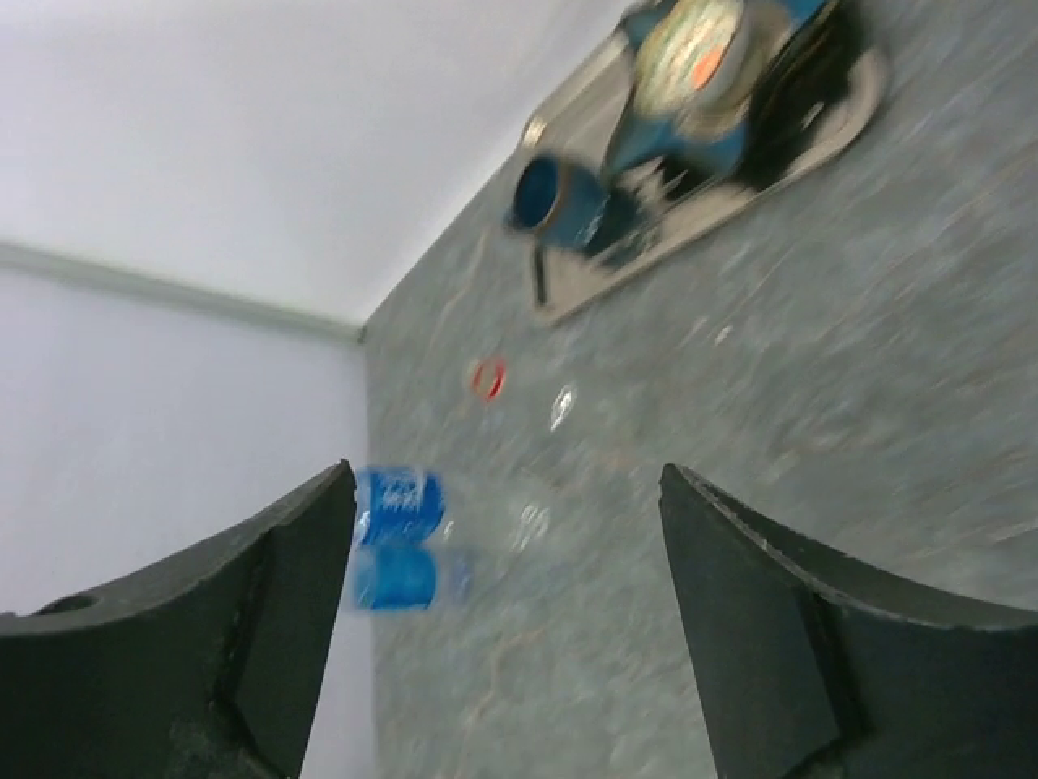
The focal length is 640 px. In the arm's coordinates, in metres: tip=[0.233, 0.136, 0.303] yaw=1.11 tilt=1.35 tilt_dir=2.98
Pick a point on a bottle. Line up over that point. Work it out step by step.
Bottle: at (406, 503)
Going straight down, the gripper lands at: (983, 541)
Gap right in the picture ≈ -0.328 m
Gap up in the picture ≈ 0.051 m
Picture right, in the arm's axes = (cos(yaw), sin(yaw)) = (cos(1.11), sin(1.11)) = (0.445, 0.896)
Picture up, in the arm's axes = (-sin(yaw), cos(yaw)) = (-0.896, 0.445)
Move = gap right * picture right + gap up * picture up = -0.328 * (0.445, 0.896) + 0.051 * (-0.896, 0.445) = (-0.192, -0.271) m
Target = tip + move = (0.233, 0.136) + (-0.192, -0.271) = (0.041, -0.135) m
Length of the move = sqrt((-0.192)^2 + (-0.271)^2) = 0.332 m
Already lined up (within 0.02 m)? 0.332 >= 0.02, so no
